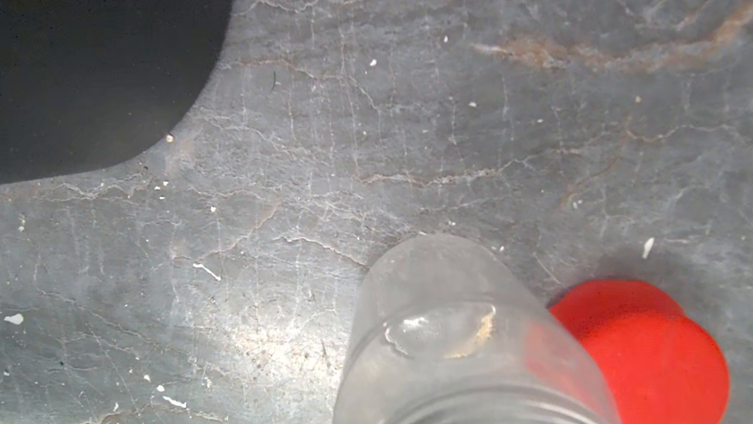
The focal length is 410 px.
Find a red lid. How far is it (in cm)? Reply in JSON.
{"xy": [660, 360], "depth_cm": 15.9}
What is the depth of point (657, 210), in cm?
17.6
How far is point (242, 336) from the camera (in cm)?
20.9
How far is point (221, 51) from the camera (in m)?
0.184
